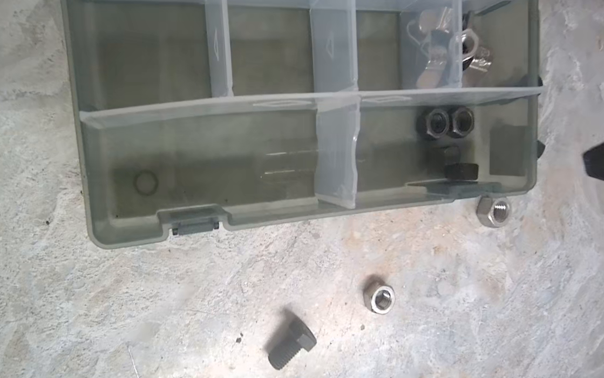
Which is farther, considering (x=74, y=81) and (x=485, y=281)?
(x=485, y=281)

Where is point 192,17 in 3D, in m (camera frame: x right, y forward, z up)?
(-0.071, 0.229, 0.102)

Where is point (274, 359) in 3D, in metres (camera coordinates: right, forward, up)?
(-0.021, 0.255, -0.115)

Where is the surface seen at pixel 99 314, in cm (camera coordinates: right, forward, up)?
(-13.0, 21.6, -7.5)

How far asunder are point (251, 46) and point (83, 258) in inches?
6.61

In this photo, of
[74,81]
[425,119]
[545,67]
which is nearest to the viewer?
[74,81]

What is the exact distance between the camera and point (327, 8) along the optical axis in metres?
0.233

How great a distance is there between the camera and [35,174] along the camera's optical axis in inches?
7.84

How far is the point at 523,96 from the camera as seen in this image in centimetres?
27.9

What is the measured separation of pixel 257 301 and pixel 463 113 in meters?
0.211

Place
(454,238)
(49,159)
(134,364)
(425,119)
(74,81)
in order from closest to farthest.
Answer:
(74,81), (49,159), (134,364), (425,119), (454,238)

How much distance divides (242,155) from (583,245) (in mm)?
349

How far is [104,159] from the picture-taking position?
21.0 cm

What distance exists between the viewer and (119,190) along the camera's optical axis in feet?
0.706

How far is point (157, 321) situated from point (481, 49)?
30.0 centimetres

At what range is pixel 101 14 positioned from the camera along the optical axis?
20.7 centimetres

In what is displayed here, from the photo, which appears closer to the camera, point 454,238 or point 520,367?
point 454,238

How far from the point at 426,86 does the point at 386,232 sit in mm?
105

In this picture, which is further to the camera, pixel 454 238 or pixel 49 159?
pixel 454 238

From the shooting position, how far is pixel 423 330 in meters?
0.315

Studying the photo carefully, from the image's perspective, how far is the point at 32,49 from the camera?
19.6 centimetres

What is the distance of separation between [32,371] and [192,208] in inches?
5.26

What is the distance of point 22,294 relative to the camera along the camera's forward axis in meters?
0.199
